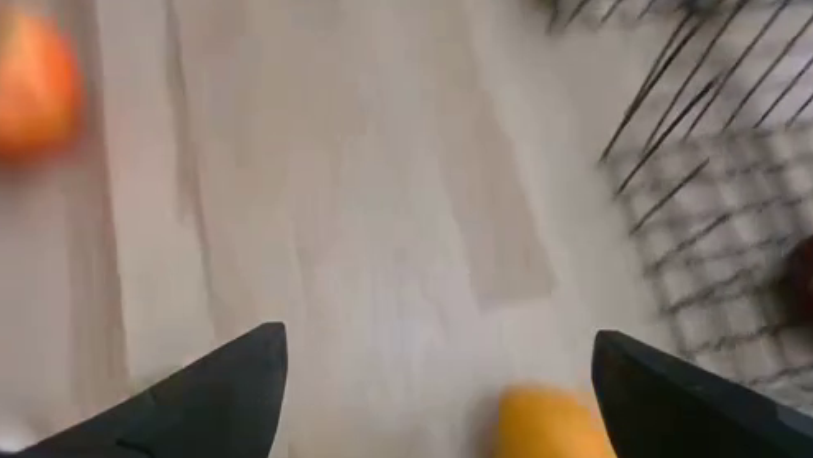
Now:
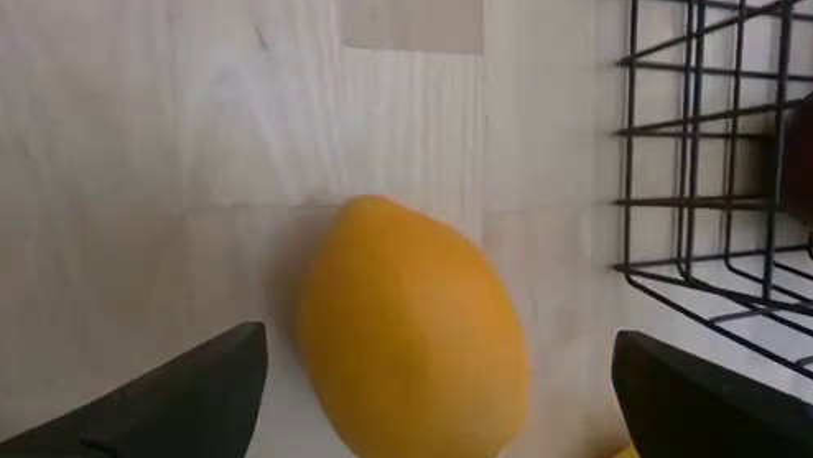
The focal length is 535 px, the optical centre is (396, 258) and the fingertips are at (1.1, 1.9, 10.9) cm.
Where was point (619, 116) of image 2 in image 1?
[659, 301]
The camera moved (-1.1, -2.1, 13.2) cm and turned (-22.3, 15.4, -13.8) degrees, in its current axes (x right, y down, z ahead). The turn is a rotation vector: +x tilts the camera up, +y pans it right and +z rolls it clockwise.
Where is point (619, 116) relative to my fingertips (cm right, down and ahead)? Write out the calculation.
In image 1: (659, 301)
Lens distortion: small
Corrected for the turn = (659, 301) rotated by (22.3, -15.4, 13.8) degrees = (510, 136)
Shift in x = 510 - 619 = -109 px
Pixels from centre = 510 - 396 = 114 px
Depth = (focal length × move right - pixels from centre × move ahead) / shift = (535 × (-1.1) - 114 × 13.2) / (-109) = (-588.5 - 1504.8) / (-109) = -2093.3 / (-109) = 19.2 cm
Right of the camera = (x - centre x) × depth / focal length = (619 - 396) × 19.2 / 535 = 8.0 cm
Down from the camera = (y - centre y) × depth / focal length = (116 - 258) × 19.2 / 535 = -5.1 cm
From the fingertips = (right, down, depth) - fingertips = (8.0, -5.1, 19.2) - (1.1, 1.9, 10.9) = (6.9, -7.0, 8.3) cm
Between the fingers? no
